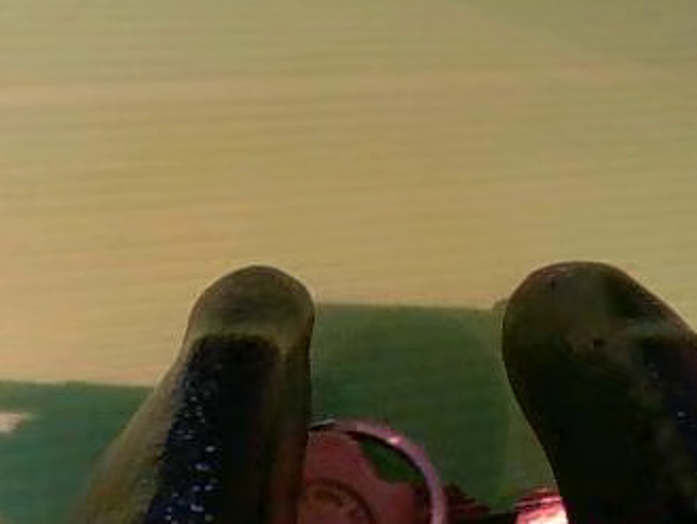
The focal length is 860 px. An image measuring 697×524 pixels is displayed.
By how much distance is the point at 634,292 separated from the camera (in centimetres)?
9.3

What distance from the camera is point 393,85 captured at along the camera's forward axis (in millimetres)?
146

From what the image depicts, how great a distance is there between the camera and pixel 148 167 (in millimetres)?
128

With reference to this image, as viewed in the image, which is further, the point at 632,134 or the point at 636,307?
the point at 632,134

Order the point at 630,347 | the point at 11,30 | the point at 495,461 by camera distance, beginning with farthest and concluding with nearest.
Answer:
the point at 11,30 → the point at 495,461 → the point at 630,347

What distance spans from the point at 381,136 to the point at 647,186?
0.046 m

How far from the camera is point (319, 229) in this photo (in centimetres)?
12.6

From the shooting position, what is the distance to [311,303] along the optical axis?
0.112 m

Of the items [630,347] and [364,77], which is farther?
[364,77]

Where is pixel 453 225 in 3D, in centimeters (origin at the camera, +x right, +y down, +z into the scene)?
(1.6, -0.6, 13.1)

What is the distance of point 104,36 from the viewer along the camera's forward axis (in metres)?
0.140

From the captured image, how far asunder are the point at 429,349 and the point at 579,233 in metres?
0.036

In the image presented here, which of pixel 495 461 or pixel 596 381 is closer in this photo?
pixel 596 381

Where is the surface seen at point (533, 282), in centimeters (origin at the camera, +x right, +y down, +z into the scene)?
(2.4, 0.3, 11.0)

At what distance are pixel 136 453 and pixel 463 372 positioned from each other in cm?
5.3

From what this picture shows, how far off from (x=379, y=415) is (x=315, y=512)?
1.4 centimetres

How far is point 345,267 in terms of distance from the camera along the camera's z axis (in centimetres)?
12.2

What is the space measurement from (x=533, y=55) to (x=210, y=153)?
6.4 centimetres

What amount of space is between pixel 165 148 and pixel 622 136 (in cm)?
7.9

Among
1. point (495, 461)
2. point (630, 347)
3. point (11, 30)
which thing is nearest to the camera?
point (630, 347)

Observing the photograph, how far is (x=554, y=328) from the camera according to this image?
3.79 inches

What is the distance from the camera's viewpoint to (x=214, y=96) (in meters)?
0.138

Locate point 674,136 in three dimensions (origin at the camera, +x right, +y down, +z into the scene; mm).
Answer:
(58, -23, 152)
